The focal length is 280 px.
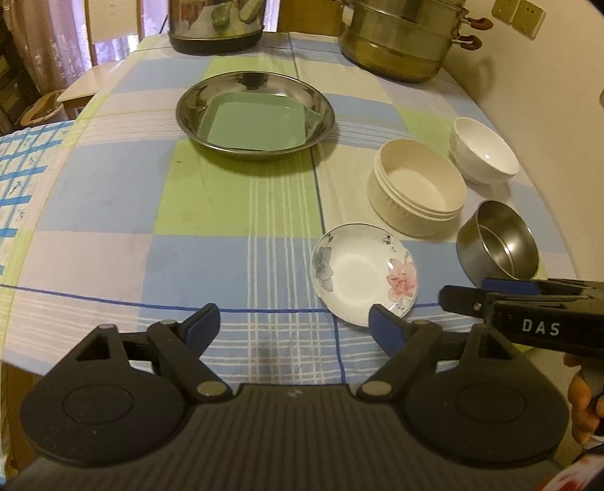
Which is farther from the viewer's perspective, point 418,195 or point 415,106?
point 415,106

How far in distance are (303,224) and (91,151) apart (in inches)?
12.28

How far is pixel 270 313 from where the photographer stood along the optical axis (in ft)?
0.766

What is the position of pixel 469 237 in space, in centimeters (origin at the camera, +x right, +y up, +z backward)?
(19.1, 0.1, -26.6)

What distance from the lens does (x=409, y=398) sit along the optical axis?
2.12 inches

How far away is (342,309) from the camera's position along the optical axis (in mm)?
233

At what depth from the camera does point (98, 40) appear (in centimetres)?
98.7

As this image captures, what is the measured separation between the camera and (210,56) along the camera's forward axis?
474 mm

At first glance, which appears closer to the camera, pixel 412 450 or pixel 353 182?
pixel 412 450

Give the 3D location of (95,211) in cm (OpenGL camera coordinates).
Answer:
(-22.4, 3.1, -25.8)

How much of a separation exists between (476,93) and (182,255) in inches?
29.75

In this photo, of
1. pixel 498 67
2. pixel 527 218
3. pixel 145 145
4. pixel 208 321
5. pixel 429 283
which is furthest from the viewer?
pixel 498 67

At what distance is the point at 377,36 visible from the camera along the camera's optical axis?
0.430m

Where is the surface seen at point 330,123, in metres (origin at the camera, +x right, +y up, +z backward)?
(0.046, 0.149, -0.339)

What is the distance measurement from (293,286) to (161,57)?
559 mm

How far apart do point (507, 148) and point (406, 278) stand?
0.311m

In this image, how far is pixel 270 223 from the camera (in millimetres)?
282

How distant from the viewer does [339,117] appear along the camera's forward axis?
15.61 inches

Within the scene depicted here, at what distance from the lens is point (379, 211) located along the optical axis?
29.8cm

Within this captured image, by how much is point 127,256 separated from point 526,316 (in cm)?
32.2

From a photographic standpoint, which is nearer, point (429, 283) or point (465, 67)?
point (429, 283)

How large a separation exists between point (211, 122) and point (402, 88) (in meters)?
0.398

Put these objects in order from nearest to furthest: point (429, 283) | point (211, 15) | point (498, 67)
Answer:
point (429, 283)
point (211, 15)
point (498, 67)
